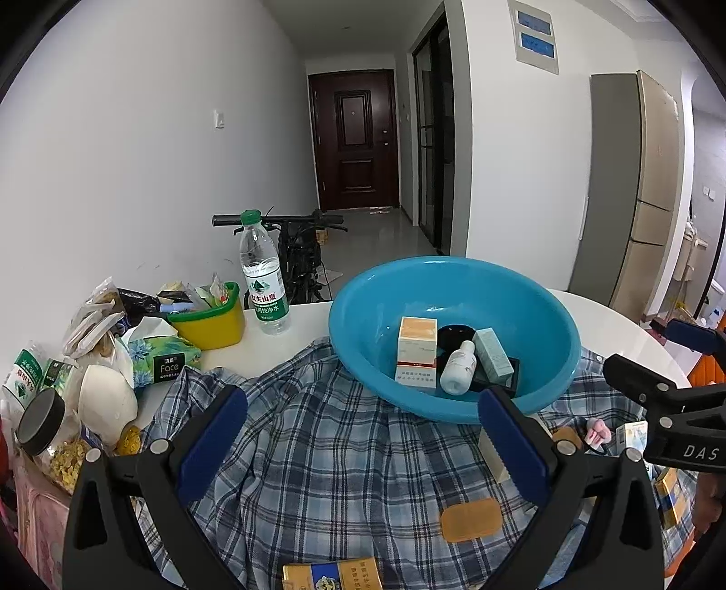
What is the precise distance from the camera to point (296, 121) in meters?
2.554

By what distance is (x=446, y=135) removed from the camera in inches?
77.45

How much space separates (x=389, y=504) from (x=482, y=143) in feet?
5.367

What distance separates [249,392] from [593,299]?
2095mm

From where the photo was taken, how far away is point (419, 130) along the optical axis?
2606 mm

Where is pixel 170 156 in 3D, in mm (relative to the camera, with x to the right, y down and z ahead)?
(-648, -503, 667)

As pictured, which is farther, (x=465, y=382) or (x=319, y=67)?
(x=319, y=67)

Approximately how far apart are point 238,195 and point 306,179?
2078mm

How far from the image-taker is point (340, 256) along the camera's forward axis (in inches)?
102.87

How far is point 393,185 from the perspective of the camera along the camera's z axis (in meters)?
3.940

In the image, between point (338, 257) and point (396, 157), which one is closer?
point (338, 257)

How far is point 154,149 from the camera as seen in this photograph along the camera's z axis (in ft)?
1.879

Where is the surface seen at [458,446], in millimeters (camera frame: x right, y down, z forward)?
(111, 164, 284)

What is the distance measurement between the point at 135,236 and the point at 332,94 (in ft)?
12.589

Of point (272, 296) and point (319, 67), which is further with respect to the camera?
point (319, 67)

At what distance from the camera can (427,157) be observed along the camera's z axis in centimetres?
253.3

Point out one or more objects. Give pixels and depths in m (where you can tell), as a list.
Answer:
- blue basin (358, 326): 0.403 m
- tissue pack (163, 356): 0.331 m
- water bottle (264, 281)
- yellow packet (331, 574)
- yellow tub (208, 317): 0.413 m

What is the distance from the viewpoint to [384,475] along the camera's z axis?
0.855 feet
